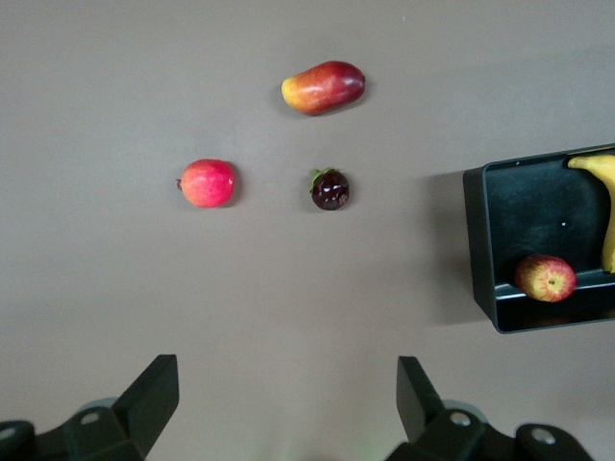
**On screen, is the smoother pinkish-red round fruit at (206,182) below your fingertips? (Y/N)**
N

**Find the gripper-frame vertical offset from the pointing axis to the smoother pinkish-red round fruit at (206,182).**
Up 0.104 m

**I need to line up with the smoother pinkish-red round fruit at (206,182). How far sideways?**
Left 0.143 m

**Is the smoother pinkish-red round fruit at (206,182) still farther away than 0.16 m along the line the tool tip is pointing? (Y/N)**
Y

